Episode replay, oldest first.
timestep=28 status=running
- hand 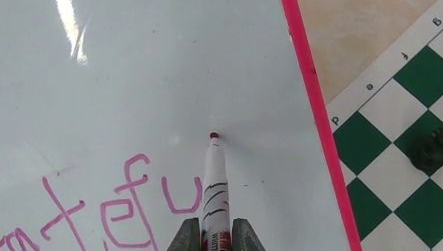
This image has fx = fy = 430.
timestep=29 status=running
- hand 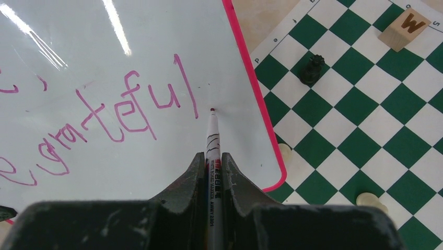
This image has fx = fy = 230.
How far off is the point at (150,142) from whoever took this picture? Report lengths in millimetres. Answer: approximately 218 mm
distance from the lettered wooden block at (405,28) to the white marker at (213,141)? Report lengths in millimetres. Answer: approximately 266 mm
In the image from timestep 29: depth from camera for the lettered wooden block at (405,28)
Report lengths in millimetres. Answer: approximately 253 mm
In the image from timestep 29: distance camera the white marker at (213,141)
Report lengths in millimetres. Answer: approximately 150 mm
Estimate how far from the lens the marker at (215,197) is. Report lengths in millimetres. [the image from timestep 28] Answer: approximately 148 mm
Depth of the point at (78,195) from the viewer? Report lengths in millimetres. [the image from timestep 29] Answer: approximately 257 mm
